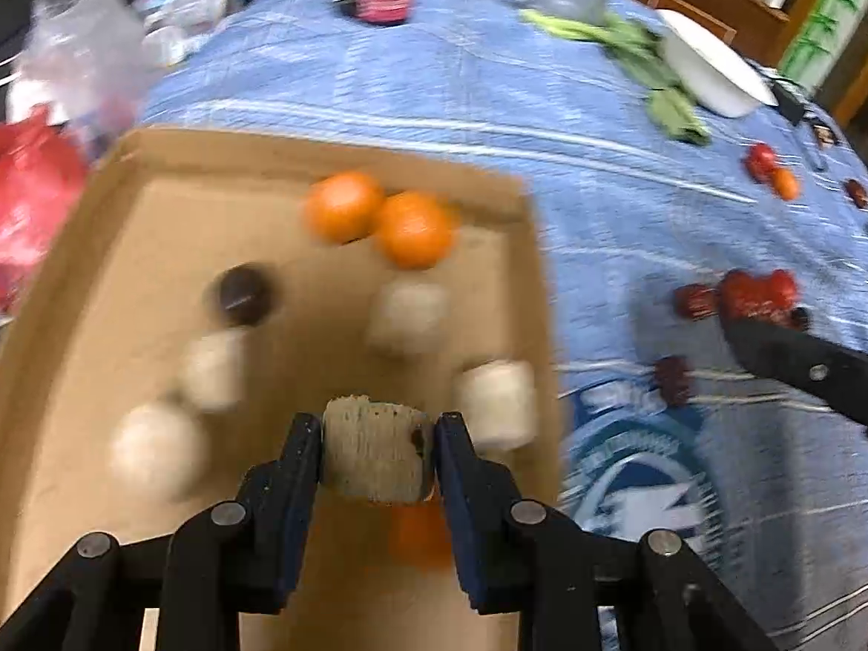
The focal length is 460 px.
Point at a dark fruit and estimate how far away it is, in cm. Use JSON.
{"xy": [241, 293], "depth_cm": 17.1}
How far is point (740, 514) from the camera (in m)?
0.164
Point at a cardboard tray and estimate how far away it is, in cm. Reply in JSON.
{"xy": [47, 342], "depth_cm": 15.4}
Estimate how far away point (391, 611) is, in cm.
13.7
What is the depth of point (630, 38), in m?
0.355
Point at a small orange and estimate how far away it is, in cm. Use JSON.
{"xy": [419, 532], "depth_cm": 13.7}
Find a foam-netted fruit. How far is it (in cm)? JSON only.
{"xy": [373, 451], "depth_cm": 10.8}
